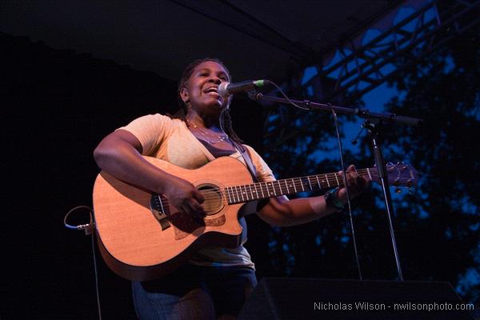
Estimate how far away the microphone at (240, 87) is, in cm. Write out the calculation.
Edges: (218, 88), (269, 83)
Real span parallel to the image plane: about 29.9 cm
Span in the image = sqrt((269 - 218)^2 + (88 - 83)^2) = 51 px
Focal length: about 480 px
Depth = focal length * real span / span in the image = 480 * 29.9 / 51 = 281.4 cm
